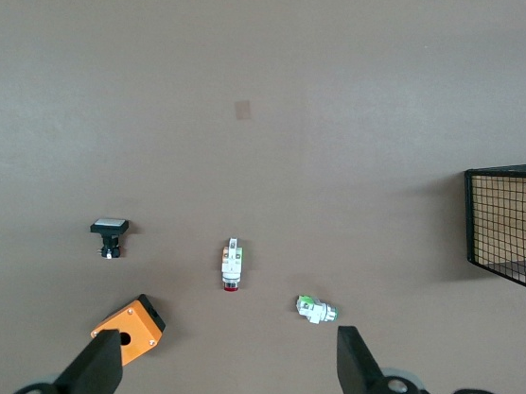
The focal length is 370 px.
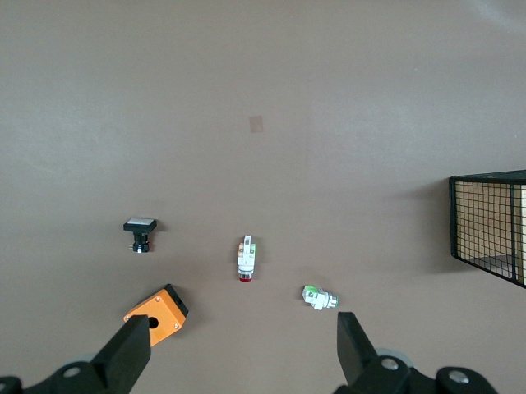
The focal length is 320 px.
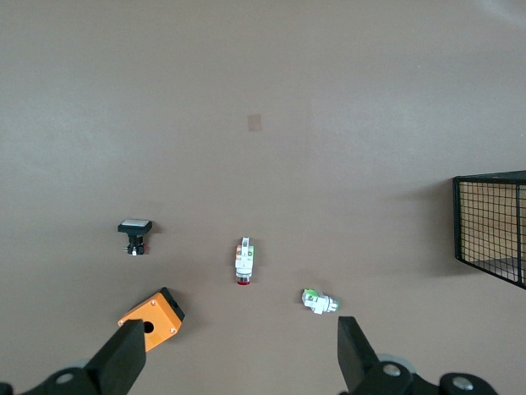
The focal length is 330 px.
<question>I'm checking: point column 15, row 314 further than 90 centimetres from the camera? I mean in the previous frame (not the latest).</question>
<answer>No.</answer>
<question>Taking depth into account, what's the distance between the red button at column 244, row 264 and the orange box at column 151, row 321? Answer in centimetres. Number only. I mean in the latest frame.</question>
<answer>18</answer>
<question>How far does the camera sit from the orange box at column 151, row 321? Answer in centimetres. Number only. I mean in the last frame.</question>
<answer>55</answer>
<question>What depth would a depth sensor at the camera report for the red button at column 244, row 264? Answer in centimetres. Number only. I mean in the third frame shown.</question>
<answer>57</answer>
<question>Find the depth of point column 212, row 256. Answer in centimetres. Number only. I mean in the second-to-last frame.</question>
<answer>61</answer>
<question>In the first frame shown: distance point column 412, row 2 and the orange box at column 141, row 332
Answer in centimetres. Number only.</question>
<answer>66</answer>
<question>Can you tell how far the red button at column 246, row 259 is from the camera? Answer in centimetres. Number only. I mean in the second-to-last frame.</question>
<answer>58</answer>
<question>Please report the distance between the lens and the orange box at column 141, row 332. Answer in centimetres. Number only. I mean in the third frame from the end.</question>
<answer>55</answer>
